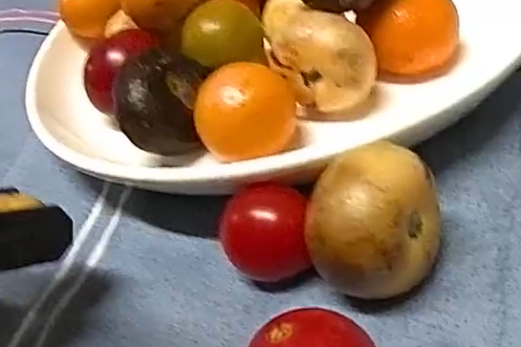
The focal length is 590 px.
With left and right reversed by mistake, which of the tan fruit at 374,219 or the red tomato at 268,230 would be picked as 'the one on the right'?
The red tomato.

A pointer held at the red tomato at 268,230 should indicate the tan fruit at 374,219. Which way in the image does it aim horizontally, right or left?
Right.

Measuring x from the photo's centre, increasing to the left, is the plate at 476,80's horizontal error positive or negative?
Negative.

